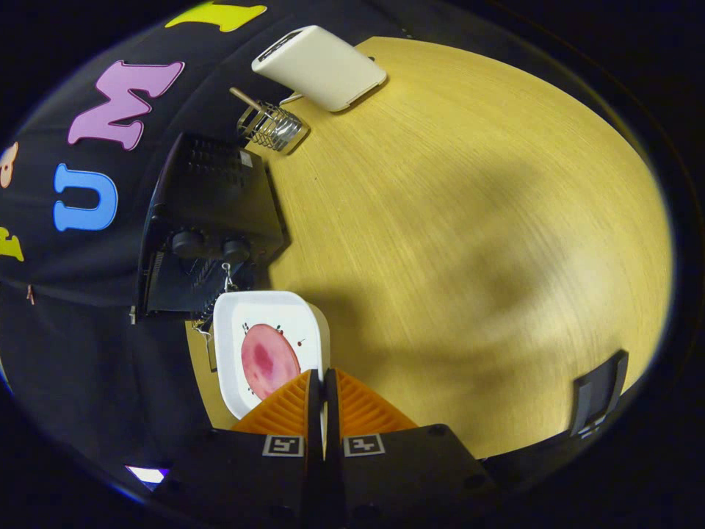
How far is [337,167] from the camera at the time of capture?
286mm

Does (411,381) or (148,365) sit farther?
(148,365)

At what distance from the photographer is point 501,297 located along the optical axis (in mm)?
166

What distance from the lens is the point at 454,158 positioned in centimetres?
19.2

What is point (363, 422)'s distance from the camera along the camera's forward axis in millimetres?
81

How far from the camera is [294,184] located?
33.9 centimetres

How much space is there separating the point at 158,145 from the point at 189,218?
1.950 feet

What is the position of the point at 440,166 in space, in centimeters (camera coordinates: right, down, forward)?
(8.6, -10.7, 20.2)

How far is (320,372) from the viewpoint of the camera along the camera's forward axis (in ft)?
0.422

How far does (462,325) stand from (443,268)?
0.059 meters

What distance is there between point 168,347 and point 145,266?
0.769 m

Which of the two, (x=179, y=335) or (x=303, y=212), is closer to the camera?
(x=303, y=212)

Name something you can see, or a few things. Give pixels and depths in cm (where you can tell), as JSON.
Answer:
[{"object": "wooden stick", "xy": [246, 98]}, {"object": "white square plate", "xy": [232, 323], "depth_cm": 22.4}, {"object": "wire rack", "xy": [228, 279]}, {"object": "white boxy appliance", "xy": [320, 67]}, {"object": "light wooden table", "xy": [452, 220], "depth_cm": 19.7}, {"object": "black toaster oven", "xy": [210, 198], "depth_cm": 23.7}]

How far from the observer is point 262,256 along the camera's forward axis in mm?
313

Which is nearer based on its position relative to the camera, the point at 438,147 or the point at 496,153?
the point at 496,153

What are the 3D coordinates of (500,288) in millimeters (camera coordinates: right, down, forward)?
(120, 20, 168)

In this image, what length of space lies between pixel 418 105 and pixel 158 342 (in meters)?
1.121

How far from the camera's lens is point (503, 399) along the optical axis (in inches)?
5.72
